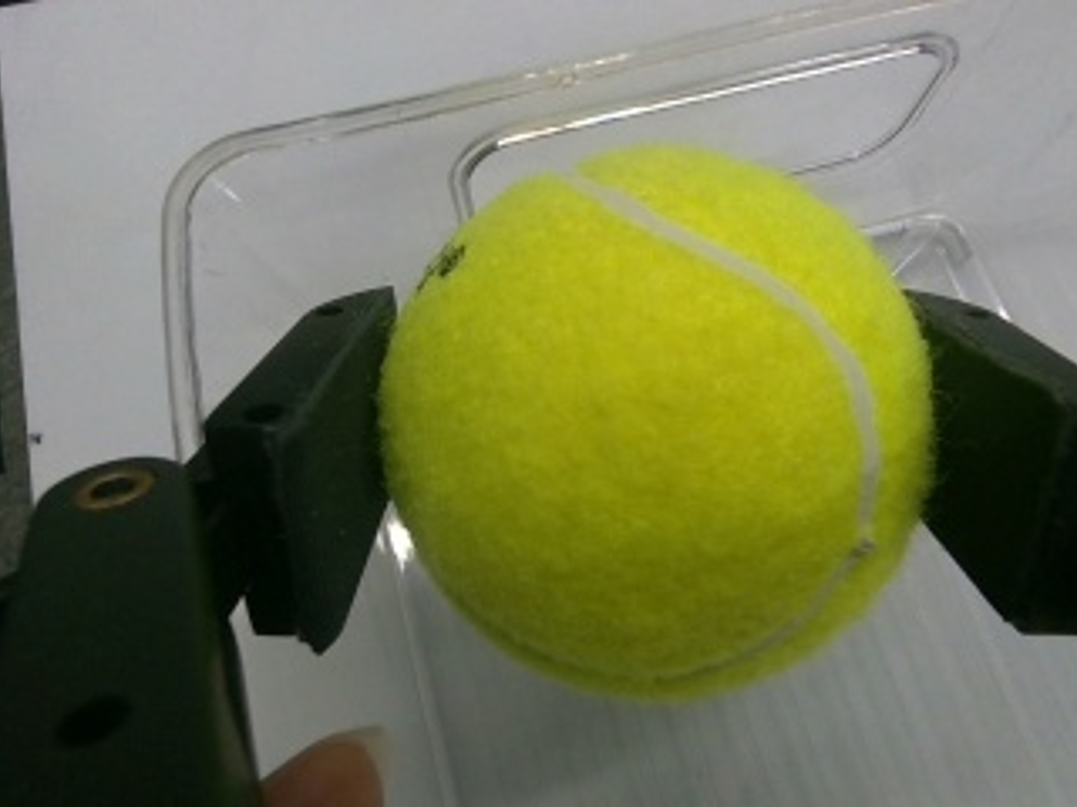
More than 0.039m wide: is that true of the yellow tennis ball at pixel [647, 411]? yep
